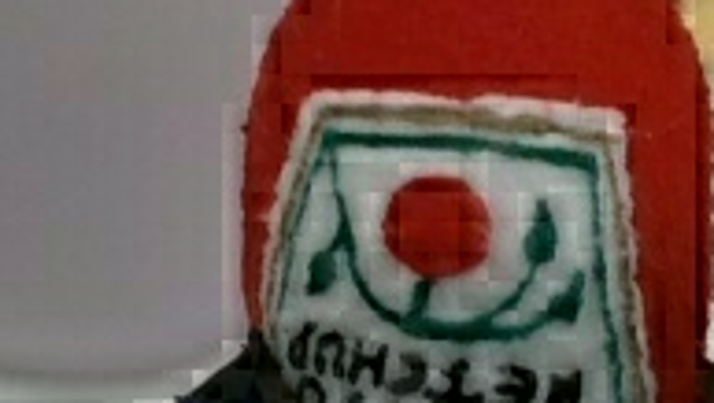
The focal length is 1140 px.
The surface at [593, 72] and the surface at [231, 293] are 0.322 meters apart.
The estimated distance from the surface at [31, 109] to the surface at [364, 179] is 0.317 meters.
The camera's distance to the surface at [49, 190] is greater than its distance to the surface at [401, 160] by 0.293 meters.
